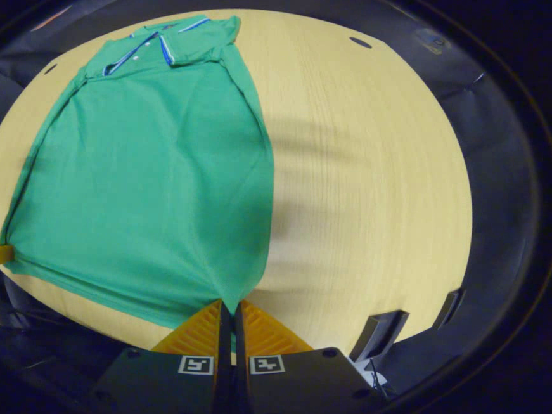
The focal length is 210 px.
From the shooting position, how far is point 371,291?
17.0 centimetres

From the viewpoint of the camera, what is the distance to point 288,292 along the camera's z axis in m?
0.16

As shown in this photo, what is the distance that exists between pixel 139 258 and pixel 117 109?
0.19 m

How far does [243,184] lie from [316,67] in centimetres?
21.7

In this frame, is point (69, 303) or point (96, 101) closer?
point (69, 303)

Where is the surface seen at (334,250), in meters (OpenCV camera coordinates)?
(0.052, 0.042, 0.169)

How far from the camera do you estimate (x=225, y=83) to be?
17.9 centimetres

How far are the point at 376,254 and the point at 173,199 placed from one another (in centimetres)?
19.2

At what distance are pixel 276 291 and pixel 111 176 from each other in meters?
0.20

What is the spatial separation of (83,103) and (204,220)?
0.27m

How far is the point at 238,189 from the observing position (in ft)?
0.53

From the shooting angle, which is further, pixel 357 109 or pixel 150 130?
pixel 357 109

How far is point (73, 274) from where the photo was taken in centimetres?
12.4

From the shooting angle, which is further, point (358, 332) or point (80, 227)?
point (358, 332)

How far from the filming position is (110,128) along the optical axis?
0.496 ft

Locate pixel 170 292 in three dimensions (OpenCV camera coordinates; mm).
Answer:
(-85, 83, 141)

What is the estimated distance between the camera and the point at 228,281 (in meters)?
0.15

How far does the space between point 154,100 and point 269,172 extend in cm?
15.4

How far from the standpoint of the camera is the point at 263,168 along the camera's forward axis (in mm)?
168

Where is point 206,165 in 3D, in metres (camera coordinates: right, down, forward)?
(-0.056, -0.040, 0.160)

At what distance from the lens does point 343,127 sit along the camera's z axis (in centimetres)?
19.2
